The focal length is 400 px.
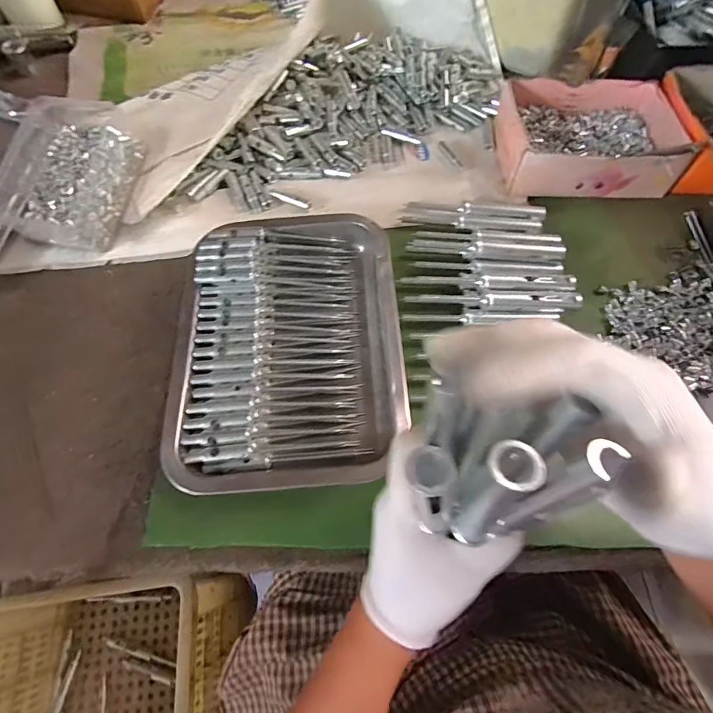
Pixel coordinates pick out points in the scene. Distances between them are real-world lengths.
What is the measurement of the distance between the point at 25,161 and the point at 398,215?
0.403m

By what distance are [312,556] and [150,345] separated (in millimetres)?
247

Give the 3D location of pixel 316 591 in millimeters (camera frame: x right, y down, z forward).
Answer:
(-38, 224, 383)

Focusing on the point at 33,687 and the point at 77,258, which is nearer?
the point at 77,258

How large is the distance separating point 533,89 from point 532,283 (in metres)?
0.264

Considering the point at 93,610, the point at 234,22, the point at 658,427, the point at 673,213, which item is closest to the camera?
the point at 658,427

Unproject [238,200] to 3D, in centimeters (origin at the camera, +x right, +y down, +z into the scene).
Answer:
(-13.0, -17.2, 45.0)

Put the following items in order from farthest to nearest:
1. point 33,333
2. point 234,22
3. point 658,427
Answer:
point 234,22
point 33,333
point 658,427

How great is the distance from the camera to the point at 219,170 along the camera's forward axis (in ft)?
1.543

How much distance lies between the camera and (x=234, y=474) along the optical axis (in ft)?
1.016

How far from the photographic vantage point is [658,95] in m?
0.436

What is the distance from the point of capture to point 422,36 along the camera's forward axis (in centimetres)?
55.1

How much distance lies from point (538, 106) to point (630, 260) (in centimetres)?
21.9

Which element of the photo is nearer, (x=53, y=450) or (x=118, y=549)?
(x=118, y=549)

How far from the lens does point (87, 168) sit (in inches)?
17.13

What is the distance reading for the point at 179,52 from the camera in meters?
0.582

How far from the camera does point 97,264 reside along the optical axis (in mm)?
436

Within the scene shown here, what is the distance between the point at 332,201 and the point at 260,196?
0.080 metres

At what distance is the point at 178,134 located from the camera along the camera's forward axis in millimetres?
465

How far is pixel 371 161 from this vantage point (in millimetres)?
482

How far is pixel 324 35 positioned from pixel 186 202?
33.2 centimetres

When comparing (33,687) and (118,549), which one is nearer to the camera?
(118,549)

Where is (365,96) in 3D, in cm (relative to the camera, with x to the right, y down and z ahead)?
(1.2, -32.9, 51.3)
